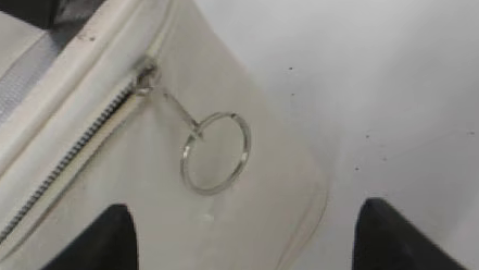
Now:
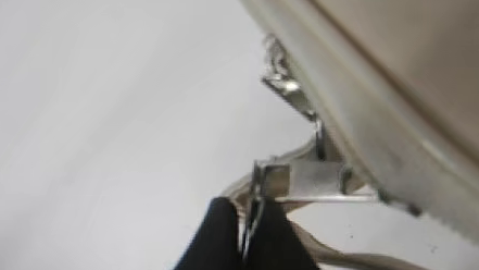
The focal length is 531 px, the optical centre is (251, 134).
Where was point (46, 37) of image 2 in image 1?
out of view
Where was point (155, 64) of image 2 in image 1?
out of view
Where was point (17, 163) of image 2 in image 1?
out of view
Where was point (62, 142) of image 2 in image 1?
out of view
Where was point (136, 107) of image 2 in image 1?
out of view
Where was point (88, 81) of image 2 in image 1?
out of view
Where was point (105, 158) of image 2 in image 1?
out of view
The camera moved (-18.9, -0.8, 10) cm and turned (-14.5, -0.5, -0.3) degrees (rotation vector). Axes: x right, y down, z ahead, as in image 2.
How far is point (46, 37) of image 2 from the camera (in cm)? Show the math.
Match in image 1: out of view, so can't triangulate
Depth by eye ≈ 28.2 cm
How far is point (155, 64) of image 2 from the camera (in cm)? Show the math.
Match in image 1: out of view, so can't triangulate
Depth by eye ≈ 24.6 cm
